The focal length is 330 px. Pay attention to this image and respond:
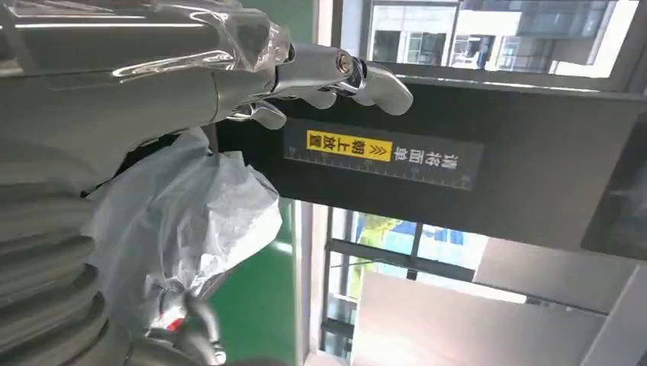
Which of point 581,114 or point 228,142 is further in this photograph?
point 228,142

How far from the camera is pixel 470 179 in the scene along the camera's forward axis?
0.294m

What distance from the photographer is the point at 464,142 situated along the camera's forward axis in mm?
286

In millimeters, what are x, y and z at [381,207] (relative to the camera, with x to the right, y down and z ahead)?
(54, 24, 337)

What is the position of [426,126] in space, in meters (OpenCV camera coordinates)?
(0.087, -0.053, 0.293)

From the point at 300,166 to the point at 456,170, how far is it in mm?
156

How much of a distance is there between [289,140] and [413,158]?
128mm

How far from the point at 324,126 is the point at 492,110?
15.1 cm

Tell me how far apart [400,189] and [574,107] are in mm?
154

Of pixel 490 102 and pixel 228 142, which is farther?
pixel 228 142

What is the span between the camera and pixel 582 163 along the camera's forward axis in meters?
0.258

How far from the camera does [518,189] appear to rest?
0.282 metres

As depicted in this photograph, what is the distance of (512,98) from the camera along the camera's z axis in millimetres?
260

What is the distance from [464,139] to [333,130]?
12.1 centimetres

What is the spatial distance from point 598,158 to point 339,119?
0.216 metres

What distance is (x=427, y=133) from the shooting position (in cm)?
29.5

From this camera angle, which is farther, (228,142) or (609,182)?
(228,142)

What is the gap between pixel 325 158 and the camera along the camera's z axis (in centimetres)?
33.8

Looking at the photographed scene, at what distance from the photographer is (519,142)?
0.270 m

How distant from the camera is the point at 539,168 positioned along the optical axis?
271mm

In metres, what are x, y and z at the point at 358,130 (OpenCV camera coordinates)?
(0.029, -0.052, 0.316)
